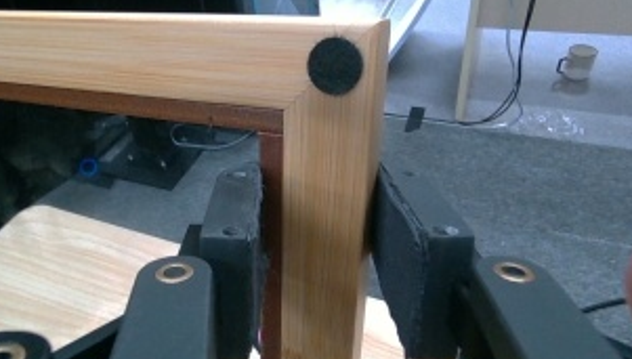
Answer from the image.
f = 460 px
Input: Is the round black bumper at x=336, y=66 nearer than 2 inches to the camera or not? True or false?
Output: false
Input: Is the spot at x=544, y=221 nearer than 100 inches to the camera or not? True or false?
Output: true
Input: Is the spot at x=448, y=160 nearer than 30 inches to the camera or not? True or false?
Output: false
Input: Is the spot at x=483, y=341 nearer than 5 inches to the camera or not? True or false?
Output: true
